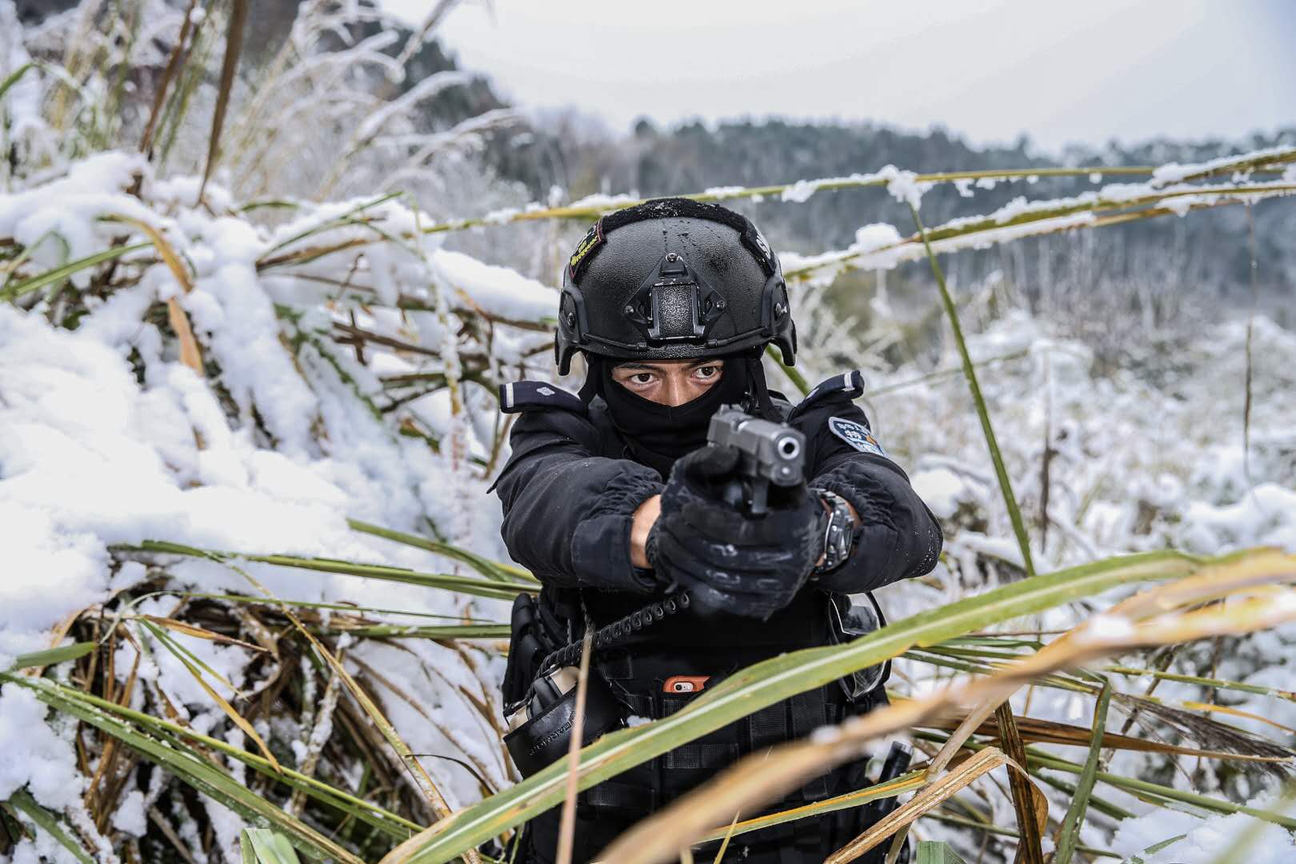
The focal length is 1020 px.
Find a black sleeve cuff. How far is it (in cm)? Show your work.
Location: (614, 535)
Edge pixels: (599, 587), (637, 466)
Size in the image = sqrt((637 - 599)^2 + (587 - 466)^2) = 127 px
Real size ≈ 12.1 cm
Depth = focal length * real size / size in the image = 1020 * 12.1 / 127 = 97.2 cm
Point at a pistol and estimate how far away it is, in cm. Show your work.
Location: (758, 456)
Edge pixels: (730, 406), (767, 508)
Size in the image = sqrt((767 - 730)^2 + (508 - 406)^2) = 109 px
Real size ≈ 8.7 cm
Depth = focal length * real size / size in the image = 1020 * 8.7 / 109 = 81.4 cm
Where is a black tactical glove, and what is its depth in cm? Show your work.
Location: (734, 538)
Edge pixels: (662, 502), (808, 575)
Size in the image = sqrt((808 - 662)^2 + (575 - 502)^2) = 163 px
Real size ≈ 13.8 cm
Depth = focal length * real size / size in the image = 1020 * 13.8 / 163 = 86.4 cm
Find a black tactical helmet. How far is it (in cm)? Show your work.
Location: (671, 286)
Edge pixels: (562, 289), (786, 284)
Size in the image = sqrt((786 - 562)^2 + (289 - 284)^2) = 224 px
Real size ≈ 26.2 cm
Depth = focal length * real size / size in the image = 1020 * 26.2 / 224 = 119.3 cm
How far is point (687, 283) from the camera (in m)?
1.16
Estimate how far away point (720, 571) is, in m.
0.86
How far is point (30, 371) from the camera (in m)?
1.47
